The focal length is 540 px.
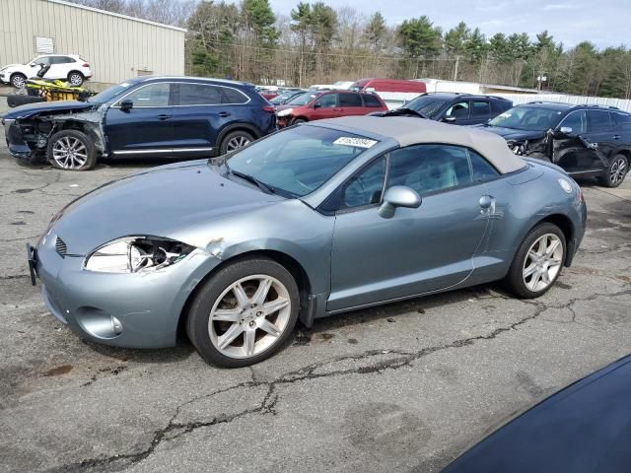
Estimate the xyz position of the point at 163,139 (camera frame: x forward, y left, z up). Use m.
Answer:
(9.62, 2.73, 1.74)

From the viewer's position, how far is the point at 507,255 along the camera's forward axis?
4.42 metres

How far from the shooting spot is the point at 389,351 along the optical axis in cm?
369

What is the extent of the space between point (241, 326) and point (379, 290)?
103 cm

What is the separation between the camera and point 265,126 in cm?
1052

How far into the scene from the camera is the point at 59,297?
3.07m

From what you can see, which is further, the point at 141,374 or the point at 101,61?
the point at 101,61

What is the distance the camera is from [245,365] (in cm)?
335

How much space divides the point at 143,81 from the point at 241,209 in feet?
23.8

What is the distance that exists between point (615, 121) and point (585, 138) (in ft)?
4.50

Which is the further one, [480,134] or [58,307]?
[480,134]

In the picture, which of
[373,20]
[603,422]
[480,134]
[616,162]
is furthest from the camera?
[373,20]

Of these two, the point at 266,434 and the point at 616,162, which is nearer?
the point at 266,434

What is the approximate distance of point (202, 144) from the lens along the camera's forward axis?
32.7 feet

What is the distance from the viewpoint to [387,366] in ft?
11.5

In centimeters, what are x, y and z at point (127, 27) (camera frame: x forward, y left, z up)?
(3391, 1185, 1322)

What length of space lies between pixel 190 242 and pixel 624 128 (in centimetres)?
1108

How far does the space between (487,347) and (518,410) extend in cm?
185

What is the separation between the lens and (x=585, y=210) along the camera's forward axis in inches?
197

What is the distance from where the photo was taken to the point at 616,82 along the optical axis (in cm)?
7112

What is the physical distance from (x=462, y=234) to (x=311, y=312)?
4.45 feet

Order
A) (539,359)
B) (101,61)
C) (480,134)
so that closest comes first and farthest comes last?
(539,359) < (480,134) < (101,61)

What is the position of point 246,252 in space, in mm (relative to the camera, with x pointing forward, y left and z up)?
(3180, 405, -96)
